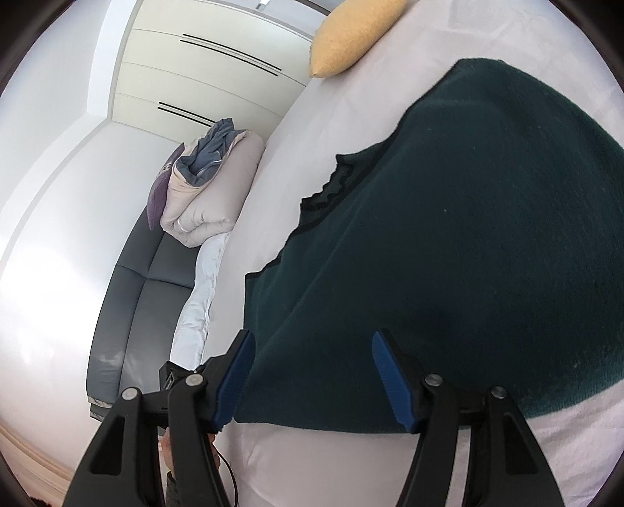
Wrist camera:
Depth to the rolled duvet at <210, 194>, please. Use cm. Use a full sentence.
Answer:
The rolled duvet at <210, 194> sits 105.6 centimeters from the camera.
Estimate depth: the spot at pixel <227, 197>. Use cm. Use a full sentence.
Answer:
The range from the camera to the spot at pixel <227, 197> is 107.6 centimeters.
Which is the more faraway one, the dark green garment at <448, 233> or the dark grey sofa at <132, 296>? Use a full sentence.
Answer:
From the camera's viewpoint, the farther of the dark green garment at <448, 233> and the dark grey sofa at <132, 296> is the dark grey sofa.
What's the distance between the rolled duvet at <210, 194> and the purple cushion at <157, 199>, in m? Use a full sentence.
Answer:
The Euclidean distance from the rolled duvet at <210, 194> to the purple cushion at <157, 199> measures 0.349 meters.
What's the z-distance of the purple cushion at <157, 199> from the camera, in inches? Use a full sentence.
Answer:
The purple cushion at <157, 199> appears at a camera distance of 42.1 inches.
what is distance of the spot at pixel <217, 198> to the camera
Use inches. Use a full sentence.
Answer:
In this image, the depth of the spot at pixel <217, 198> is roughly 41.8 inches.
